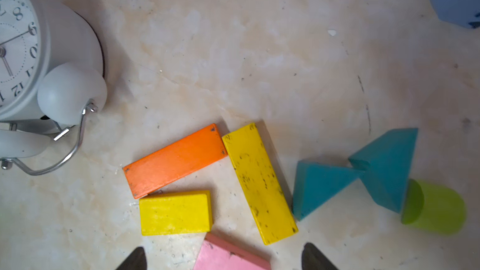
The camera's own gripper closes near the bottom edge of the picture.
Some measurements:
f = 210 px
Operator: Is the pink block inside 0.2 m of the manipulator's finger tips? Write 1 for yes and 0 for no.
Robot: 1
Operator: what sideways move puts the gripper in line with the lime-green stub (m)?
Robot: right 0.158
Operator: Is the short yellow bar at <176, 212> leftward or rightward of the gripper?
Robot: left
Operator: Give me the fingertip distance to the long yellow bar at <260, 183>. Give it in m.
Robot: 0.085
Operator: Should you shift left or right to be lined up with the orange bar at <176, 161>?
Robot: left
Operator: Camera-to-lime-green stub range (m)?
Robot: 0.155
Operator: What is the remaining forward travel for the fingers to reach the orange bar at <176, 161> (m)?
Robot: 0.092
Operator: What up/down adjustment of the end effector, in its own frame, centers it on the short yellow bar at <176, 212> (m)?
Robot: down 0.040
